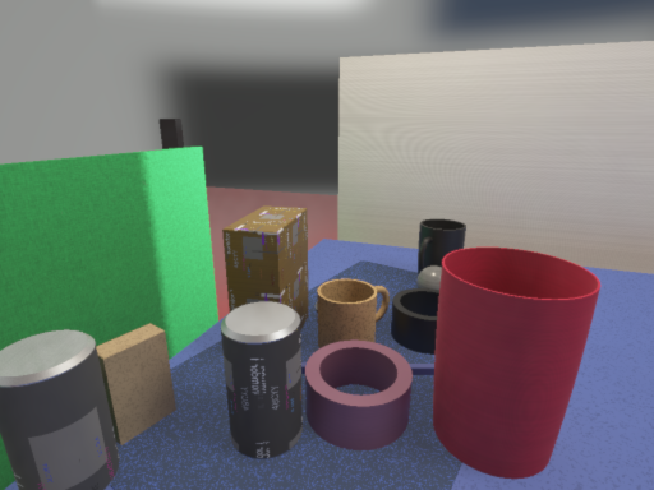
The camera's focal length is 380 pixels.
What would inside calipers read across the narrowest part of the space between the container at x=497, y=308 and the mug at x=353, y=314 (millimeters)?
approx. 105 mm
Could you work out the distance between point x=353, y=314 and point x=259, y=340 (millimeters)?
approx. 180 mm
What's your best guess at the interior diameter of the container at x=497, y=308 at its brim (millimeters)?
approx. 112 mm
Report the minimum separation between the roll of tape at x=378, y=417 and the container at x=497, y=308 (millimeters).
approx. 20 mm
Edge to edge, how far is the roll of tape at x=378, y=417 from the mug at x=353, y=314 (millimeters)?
approx. 34 mm
